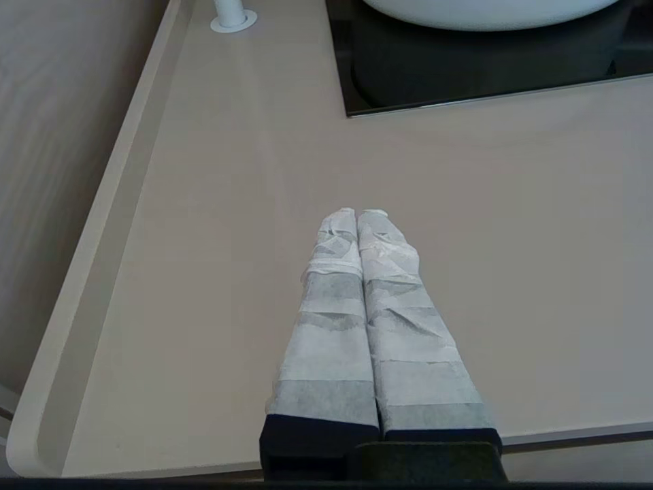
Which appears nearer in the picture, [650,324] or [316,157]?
[650,324]

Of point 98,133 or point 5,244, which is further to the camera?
point 98,133

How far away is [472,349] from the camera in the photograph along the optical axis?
0.249 meters

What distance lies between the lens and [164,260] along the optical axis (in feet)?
1.036

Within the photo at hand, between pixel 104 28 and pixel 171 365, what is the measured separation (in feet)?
1.211

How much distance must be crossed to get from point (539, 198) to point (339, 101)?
0.195 meters

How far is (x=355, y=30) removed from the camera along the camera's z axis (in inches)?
18.81

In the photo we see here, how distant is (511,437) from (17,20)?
438 millimetres

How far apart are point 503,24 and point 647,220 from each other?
238 millimetres

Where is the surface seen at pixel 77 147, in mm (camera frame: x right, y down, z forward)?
(-216, -85, 381)

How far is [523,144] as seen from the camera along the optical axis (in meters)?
0.345

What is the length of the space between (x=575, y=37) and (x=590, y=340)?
31.1 cm

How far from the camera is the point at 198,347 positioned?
0.883ft

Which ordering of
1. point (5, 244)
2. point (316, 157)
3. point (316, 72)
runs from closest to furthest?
point (5, 244), point (316, 157), point (316, 72)

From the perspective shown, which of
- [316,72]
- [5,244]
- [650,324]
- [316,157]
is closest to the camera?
[650,324]

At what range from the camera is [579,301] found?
25.9cm

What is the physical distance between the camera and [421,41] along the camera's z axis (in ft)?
1.469

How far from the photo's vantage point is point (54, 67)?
366mm

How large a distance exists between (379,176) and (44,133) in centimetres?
26.5

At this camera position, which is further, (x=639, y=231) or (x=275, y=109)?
(x=275, y=109)

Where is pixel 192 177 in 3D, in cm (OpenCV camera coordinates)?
(-11.2, -5.6, 36.7)

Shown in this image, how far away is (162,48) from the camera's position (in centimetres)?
47.0

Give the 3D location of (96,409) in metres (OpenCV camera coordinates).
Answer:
(-0.133, 0.095, 0.251)
